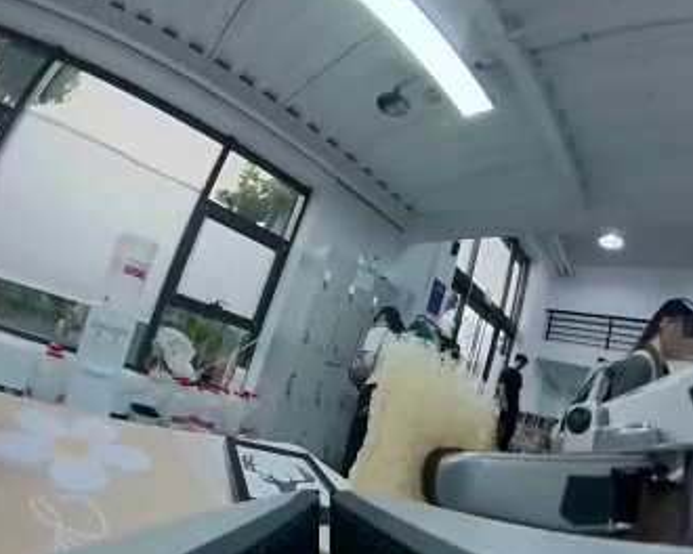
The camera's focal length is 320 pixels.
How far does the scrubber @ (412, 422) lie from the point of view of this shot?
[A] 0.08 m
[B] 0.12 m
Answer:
[B]
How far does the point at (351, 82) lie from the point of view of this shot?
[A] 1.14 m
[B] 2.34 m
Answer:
[B]
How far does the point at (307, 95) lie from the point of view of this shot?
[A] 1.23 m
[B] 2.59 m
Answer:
[B]
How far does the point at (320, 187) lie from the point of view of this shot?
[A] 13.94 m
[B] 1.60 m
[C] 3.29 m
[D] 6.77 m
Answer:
[C]
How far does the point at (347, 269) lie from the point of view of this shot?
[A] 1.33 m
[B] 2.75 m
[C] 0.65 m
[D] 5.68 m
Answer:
[B]
